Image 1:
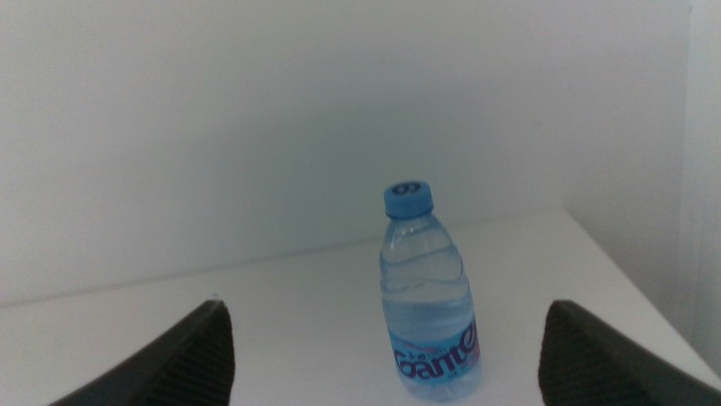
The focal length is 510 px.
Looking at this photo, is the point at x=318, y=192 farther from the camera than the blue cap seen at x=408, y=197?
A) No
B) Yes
B
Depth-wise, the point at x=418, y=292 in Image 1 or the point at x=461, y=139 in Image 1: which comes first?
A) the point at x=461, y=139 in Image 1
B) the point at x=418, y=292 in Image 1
B
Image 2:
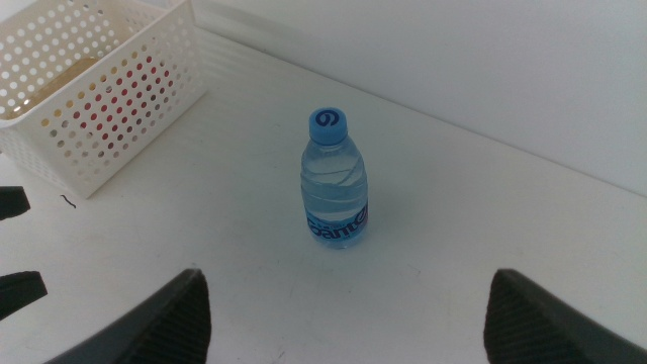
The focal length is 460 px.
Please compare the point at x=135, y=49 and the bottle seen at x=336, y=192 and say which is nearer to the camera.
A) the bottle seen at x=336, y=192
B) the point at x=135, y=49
A
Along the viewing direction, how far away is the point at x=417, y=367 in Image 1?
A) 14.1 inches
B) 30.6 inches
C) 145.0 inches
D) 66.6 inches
A
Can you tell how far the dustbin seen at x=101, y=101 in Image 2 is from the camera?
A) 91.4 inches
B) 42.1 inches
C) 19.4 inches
C
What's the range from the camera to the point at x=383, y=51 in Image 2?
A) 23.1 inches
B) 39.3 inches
A
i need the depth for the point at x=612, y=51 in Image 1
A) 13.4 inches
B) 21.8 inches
B
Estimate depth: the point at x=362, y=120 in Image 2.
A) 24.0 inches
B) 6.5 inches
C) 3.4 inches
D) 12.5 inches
A
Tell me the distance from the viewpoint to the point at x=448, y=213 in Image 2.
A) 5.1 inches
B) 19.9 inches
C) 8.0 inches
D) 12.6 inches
B
